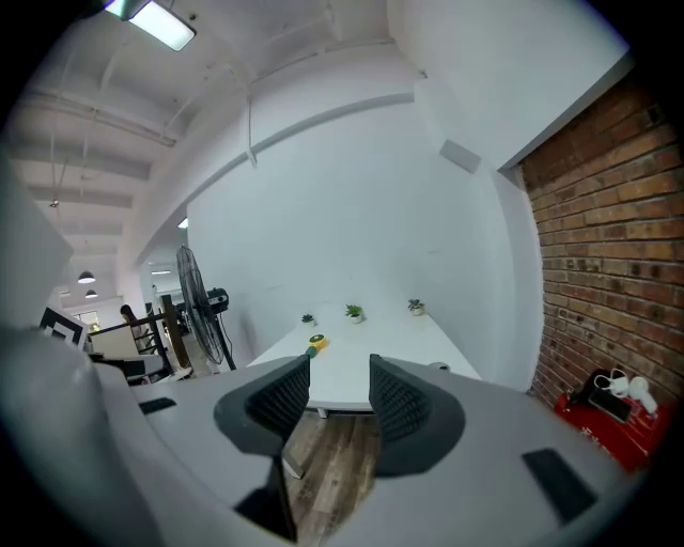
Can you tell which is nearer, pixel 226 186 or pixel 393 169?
pixel 393 169

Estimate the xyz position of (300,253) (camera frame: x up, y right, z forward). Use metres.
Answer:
(0.141, -0.250, 0.951)

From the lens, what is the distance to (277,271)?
99.9cm

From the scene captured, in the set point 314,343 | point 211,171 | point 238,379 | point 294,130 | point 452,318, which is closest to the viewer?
point 238,379

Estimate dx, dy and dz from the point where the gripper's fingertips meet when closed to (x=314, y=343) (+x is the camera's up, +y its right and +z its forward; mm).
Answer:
(-219, -106, 524)

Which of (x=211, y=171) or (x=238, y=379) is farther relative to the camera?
(x=211, y=171)

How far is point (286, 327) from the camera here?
1.014 meters

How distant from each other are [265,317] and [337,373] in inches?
30.87

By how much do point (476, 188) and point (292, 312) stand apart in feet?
4.349

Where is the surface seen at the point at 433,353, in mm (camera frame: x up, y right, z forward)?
(-242, 289, 448)

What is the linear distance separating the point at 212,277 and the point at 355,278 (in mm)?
1221

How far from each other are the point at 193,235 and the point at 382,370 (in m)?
1.894

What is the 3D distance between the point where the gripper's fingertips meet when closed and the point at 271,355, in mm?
692

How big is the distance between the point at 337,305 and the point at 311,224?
19.47 inches

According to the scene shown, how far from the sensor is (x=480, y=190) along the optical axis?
669mm

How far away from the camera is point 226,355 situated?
879 millimetres

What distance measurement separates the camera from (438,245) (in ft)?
2.523

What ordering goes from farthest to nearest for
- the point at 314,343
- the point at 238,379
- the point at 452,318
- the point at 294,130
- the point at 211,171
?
the point at 211,171
the point at 294,130
the point at 452,318
the point at 314,343
the point at 238,379

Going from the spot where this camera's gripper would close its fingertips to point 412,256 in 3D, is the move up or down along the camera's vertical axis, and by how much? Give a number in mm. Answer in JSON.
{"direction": "up", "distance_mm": 160}

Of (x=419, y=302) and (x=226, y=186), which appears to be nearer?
(x=419, y=302)

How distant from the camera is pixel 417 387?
0.063 metres

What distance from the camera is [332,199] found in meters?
0.880

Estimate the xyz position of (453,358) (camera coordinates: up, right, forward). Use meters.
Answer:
(-0.237, 0.324, 0.387)

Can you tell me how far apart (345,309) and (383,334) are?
30.1cm

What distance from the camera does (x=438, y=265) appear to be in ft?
2.547

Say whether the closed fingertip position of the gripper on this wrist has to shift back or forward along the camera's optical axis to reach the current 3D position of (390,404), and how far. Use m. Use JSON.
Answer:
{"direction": "back", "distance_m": 0.027}

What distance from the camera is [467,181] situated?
27.31 inches
